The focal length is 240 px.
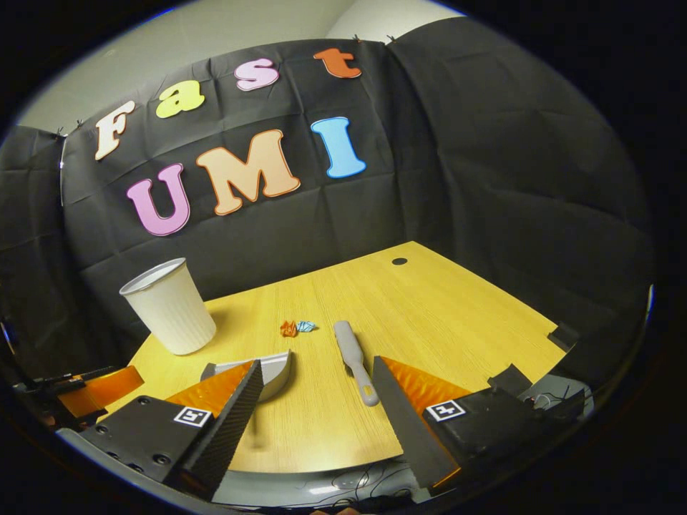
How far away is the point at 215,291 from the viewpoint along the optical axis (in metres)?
0.84

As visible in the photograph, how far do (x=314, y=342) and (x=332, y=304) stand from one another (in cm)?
17.9

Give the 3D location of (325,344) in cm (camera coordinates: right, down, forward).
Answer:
(-3.6, 21.9, 47.6)

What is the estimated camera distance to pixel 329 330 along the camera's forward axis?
52.6cm

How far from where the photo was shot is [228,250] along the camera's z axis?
823 millimetres

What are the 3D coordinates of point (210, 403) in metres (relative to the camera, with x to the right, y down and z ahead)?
(-0.068, 0.090, 0.084)

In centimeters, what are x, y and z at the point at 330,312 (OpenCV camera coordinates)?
(-3.2, 17.0, 60.1)

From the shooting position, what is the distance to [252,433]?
0.819 ft

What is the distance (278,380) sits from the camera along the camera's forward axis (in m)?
0.35

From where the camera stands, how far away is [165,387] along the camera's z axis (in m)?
0.35

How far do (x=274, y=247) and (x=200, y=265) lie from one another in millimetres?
324

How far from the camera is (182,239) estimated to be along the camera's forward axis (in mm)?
742

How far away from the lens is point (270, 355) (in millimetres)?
452

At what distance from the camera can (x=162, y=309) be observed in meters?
0.42
